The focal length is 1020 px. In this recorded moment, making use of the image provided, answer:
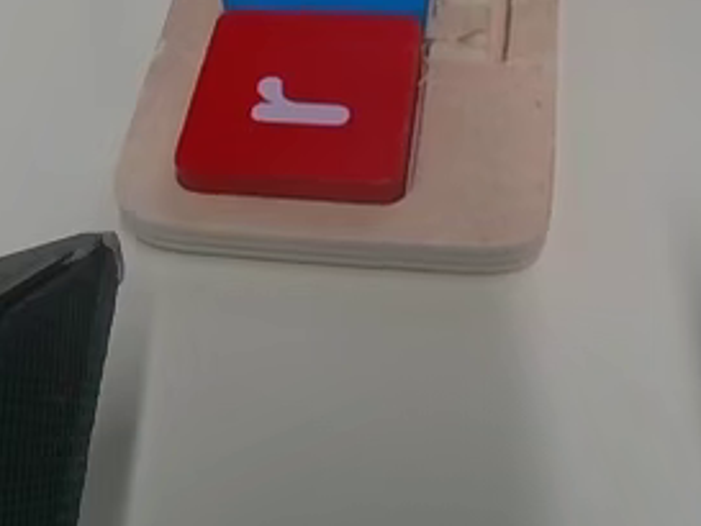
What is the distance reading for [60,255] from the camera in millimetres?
95

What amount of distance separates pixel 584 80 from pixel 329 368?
6.2cm

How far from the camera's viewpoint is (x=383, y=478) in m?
0.128

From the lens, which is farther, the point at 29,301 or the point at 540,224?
the point at 540,224

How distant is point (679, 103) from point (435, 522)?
74 mm

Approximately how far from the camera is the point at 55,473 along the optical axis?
88mm

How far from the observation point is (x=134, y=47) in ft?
0.548

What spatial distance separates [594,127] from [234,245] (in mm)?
57

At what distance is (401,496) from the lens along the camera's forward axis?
127 millimetres

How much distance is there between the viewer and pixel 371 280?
14.2 cm

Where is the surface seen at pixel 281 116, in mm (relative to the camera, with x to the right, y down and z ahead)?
(-10, -21, 141)

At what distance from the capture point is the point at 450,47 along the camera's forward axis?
0.153 m

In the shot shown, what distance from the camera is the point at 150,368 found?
138 millimetres

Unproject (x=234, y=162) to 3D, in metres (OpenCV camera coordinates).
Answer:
(-0.016, -0.014, 0.138)

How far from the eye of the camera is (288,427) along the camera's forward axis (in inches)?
5.20

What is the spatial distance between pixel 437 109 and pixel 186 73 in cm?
3.9

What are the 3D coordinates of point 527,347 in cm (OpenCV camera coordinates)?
(2.3, 1.1, 13.5)

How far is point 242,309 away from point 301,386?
0.047ft

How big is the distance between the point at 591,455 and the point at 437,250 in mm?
33

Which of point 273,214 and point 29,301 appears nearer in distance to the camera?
point 29,301
